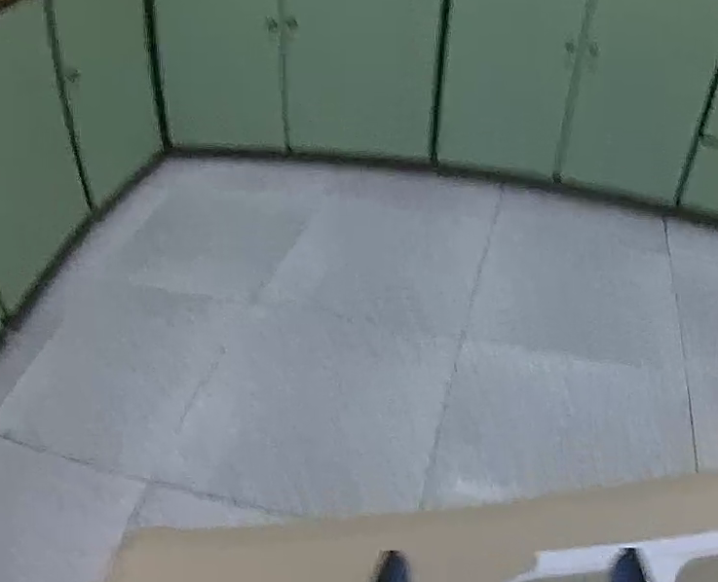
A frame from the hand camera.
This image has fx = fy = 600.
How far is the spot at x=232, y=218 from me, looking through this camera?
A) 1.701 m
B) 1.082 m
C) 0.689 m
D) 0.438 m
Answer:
A
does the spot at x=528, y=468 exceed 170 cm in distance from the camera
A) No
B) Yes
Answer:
A
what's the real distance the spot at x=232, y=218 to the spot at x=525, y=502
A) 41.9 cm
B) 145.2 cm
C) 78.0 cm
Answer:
B
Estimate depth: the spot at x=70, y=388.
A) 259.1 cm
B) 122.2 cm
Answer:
B
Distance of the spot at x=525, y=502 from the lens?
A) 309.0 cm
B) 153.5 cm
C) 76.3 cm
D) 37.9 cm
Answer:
D
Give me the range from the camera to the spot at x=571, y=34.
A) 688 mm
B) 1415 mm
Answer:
B
